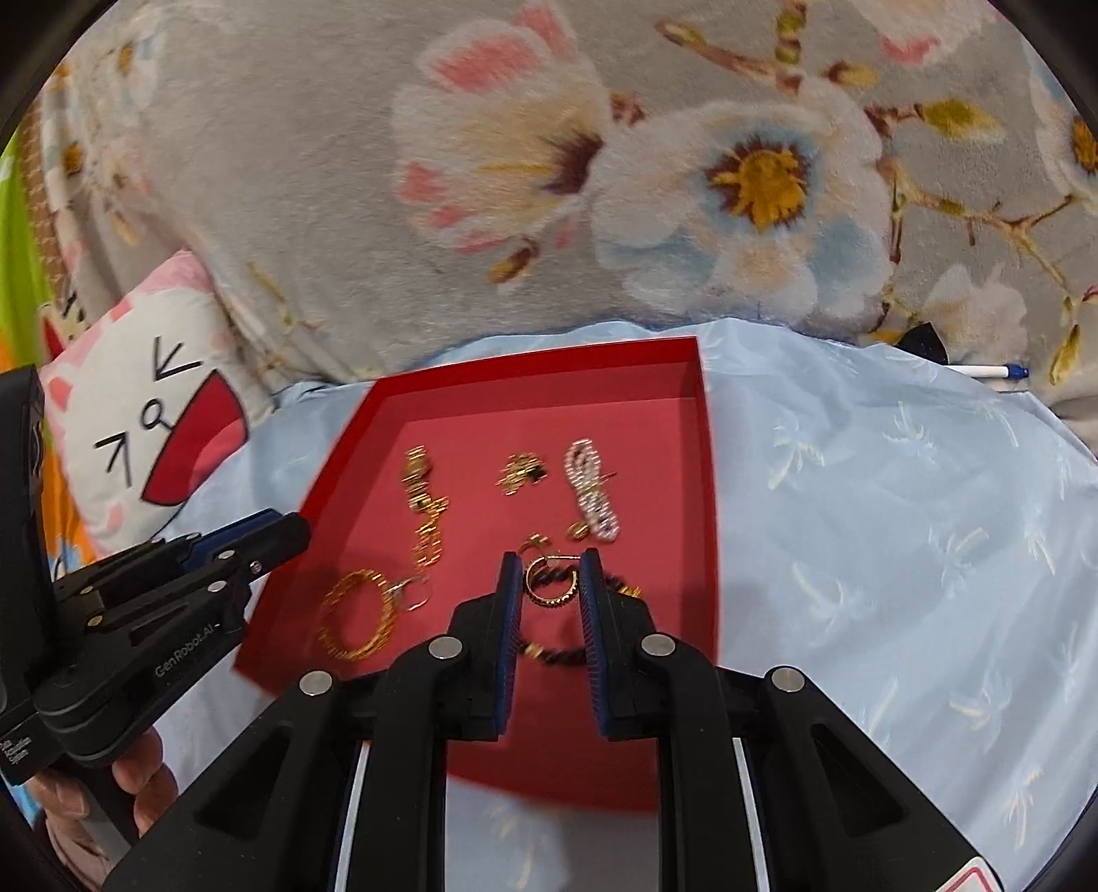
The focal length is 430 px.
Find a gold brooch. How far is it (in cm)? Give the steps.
Position in the image: (522, 472)
Opposite edges: (496, 483), (541, 460)
Size in pixels = √((541 − 496)² + (483 − 460)²) = 51 px
True size ≈ 3.3 cm
Distance from the camera = focal length × true size / size in pixels = 430 × 3.3 / 51 = 27.8 cm
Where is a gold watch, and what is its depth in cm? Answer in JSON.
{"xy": [423, 484], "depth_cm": 28.2}
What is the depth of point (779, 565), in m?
0.190
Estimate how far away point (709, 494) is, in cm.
18.5
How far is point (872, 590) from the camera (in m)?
0.162
